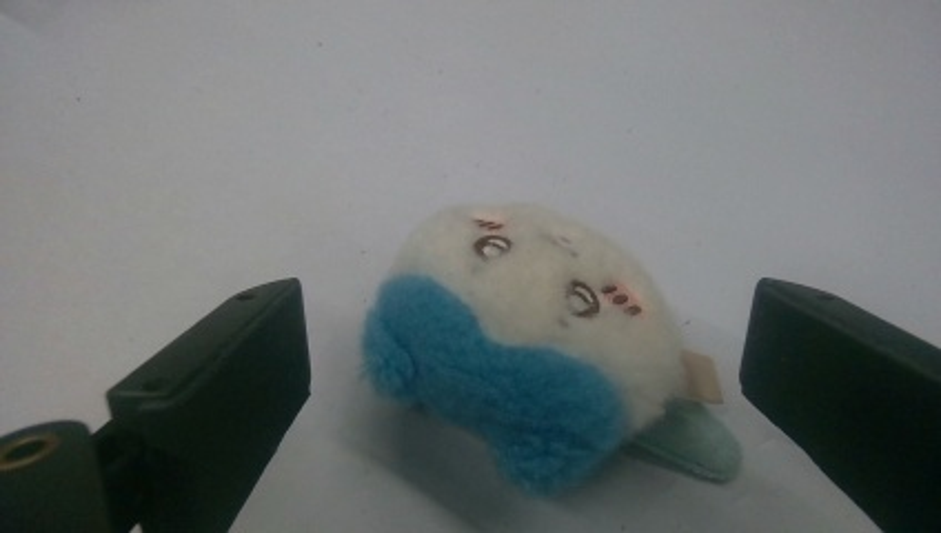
**Question:** Not the length, the width: how wide is the plush toy near (520,336), in centimetres?
**Answer:** approx. 5.1 centimeters

**Question:** depth from camera for the plush toy near (520,336)
Give it in centimetres.
**Answer:** approx. 8.6 centimeters

**Question:** What is the real-world size of the plush toy near (520,336) at its longest, in centimetres?
**Answer:** approx. 8.8 centimeters

